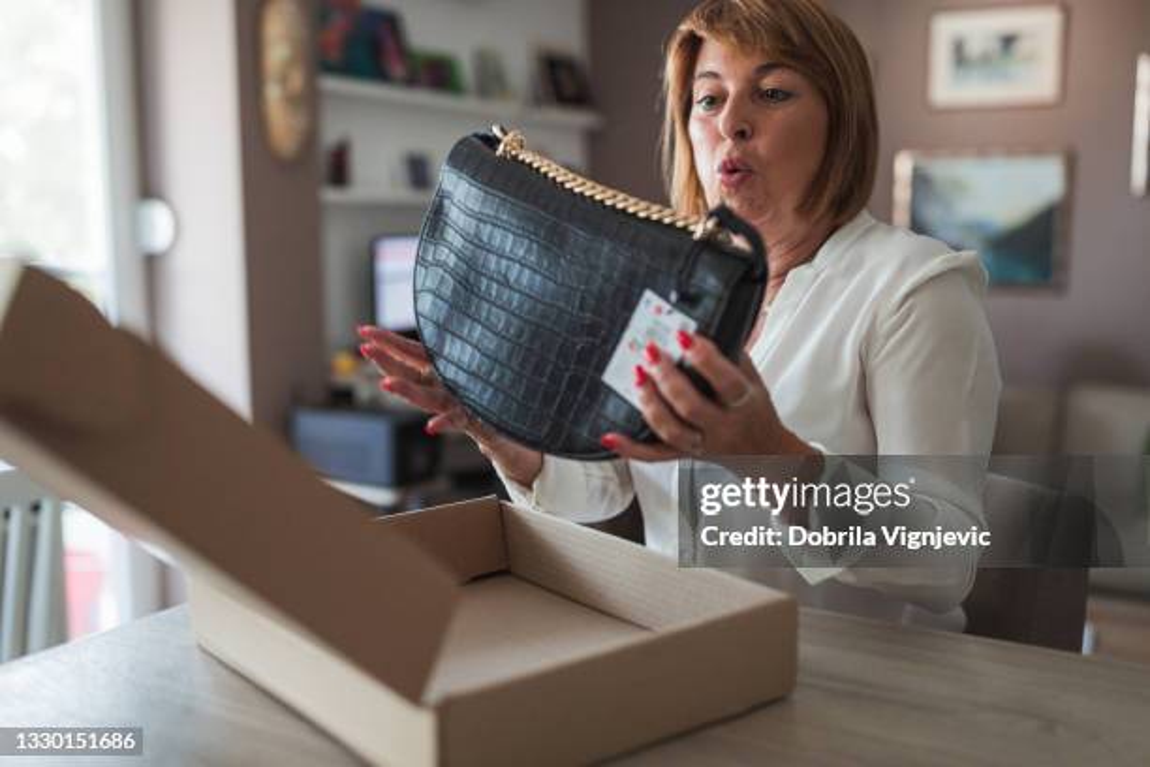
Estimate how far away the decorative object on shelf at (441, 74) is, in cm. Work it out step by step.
Opposite edges: (410, 67), (463, 75)
Physical span ≈ 19.5 cm
Apparent span = sqrt((463 - 410)^2 + (75 - 67)^2) = 54 px
Focal length ≈ 1070 px
Depth = focal length * physical span / apparent span = 1070 * 19.5 / 54 = 386.4 cm
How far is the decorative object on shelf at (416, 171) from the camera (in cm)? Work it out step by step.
Opposite edges: (418, 151), (418, 190)
Physical span ≈ 14.3 cm
Apparent span = 190 - 151 = 39 px
Depth = focal length * physical span / apparent span = 1070 * 14.3 / 39 = 392.3 cm
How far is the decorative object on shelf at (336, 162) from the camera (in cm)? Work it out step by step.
Opposite edges: (339, 138), (338, 187)
Physical span ≈ 16.1 cm
Apparent span = sqrt((339 - 338)^2 + (187 - 138)^2) = 49 px
Depth = focal length * physical span / apparent span = 1070 * 16.1 / 49 = 351.6 cm
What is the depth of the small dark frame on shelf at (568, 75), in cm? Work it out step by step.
Opposite edges: (565, 52), (565, 106)
Physical span ≈ 23.2 cm
Apparent span = 106 - 52 = 54 px
Depth = focal length * physical span / apparent span = 1070 * 23.2 / 54 = 459.7 cm
